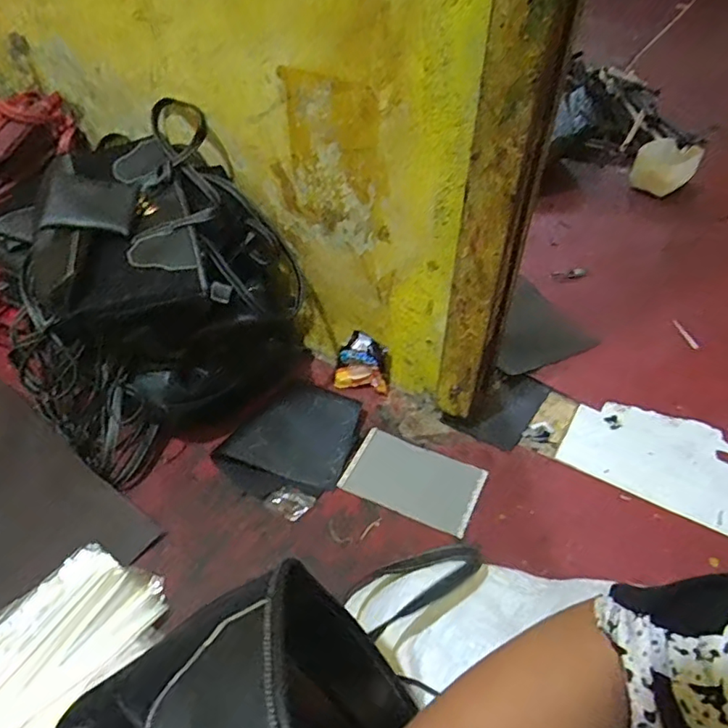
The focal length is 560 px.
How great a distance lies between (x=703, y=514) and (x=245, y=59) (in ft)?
3.24

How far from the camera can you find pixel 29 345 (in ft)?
2.69

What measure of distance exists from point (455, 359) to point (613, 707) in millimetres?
587

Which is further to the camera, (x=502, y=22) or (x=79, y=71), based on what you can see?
(x=79, y=71)

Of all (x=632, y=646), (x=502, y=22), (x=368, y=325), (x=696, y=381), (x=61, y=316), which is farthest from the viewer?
(x=696, y=381)

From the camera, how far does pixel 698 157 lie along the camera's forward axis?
5.869 feet

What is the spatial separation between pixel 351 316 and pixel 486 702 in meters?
0.73

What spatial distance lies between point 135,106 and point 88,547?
0.76 m

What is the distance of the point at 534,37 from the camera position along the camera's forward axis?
0.56m

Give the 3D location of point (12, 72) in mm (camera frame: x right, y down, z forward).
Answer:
(-720, -597, 1136)

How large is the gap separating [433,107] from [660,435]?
0.71 metres

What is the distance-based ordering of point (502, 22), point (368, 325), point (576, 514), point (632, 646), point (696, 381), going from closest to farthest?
point (632, 646) < point (502, 22) < point (576, 514) < point (368, 325) < point (696, 381)

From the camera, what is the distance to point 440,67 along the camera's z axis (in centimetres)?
66.1

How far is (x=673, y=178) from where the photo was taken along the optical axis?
1.77 meters

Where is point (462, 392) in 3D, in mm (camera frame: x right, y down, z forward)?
(163, 48, 922)

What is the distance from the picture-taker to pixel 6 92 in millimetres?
1190

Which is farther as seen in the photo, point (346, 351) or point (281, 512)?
point (346, 351)

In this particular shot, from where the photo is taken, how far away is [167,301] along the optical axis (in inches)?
30.76

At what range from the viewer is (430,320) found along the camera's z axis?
91.2 centimetres

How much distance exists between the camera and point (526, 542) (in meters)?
0.84

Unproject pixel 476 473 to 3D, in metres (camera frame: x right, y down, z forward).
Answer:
(0.185, 0.182, 0.919)

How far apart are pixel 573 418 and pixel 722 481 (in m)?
0.26

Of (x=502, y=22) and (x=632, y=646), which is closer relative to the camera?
(x=632, y=646)
